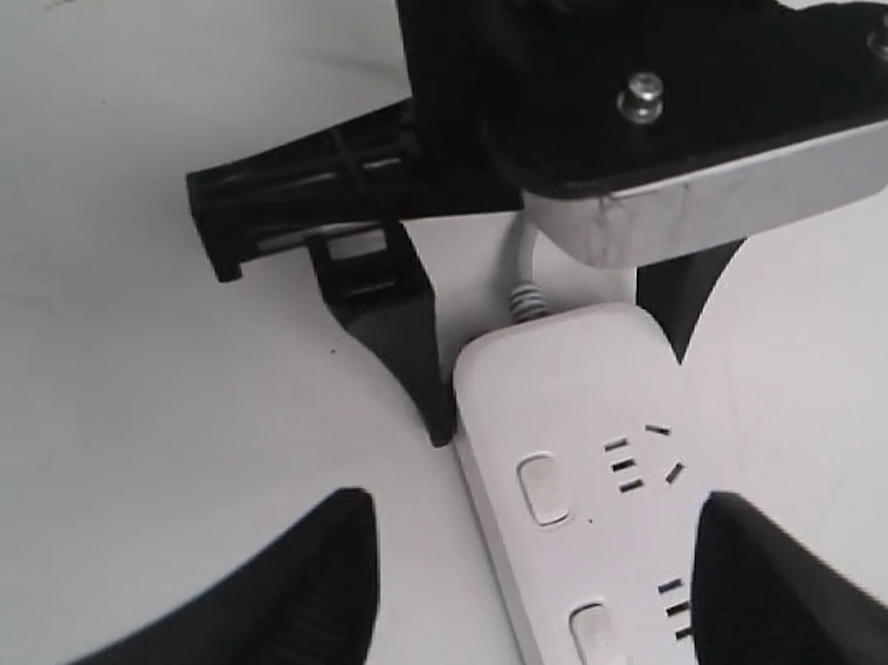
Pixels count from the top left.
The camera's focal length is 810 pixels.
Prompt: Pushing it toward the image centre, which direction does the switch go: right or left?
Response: left

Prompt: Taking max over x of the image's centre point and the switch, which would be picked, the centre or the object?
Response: the object

